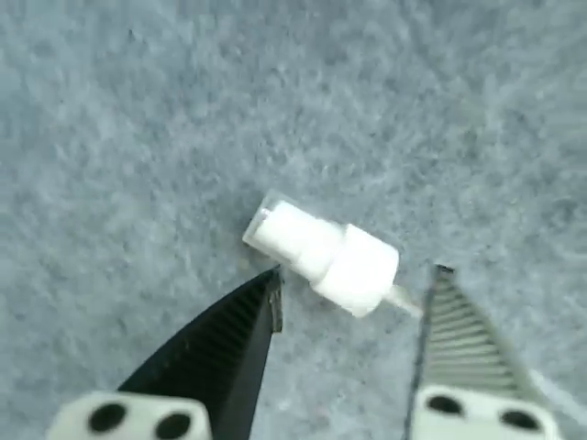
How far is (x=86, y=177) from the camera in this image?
0.125 meters

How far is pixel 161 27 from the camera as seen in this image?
11.0 centimetres

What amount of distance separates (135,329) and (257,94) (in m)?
0.089

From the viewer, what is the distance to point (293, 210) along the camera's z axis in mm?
123

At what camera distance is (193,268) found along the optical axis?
0.440ft

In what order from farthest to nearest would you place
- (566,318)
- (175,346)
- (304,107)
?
(566,318), (304,107), (175,346)

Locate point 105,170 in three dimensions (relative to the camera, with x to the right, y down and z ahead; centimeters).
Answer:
(-5.6, -1.5, 12.4)

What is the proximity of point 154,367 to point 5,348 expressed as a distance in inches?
3.70

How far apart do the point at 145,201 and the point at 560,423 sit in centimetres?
16.8

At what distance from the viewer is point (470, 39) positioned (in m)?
0.109

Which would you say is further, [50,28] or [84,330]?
[84,330]

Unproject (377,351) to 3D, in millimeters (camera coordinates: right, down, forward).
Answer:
(29, 46, 144)

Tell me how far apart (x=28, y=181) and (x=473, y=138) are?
13.2cm

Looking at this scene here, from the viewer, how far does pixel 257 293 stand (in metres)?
0.119

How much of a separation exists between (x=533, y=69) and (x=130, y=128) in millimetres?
112

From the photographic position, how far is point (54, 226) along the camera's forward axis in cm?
13.1

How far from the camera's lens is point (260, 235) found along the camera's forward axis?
0.122m

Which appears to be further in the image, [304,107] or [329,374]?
[329,374]

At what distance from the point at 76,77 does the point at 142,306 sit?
0.240 ft

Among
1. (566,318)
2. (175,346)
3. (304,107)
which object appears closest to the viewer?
(175,346)

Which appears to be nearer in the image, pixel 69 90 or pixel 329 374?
pixel 69 90

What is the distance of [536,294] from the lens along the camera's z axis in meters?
0.134

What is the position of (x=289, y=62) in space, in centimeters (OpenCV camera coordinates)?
(-0.1, -4.3, 11.2)
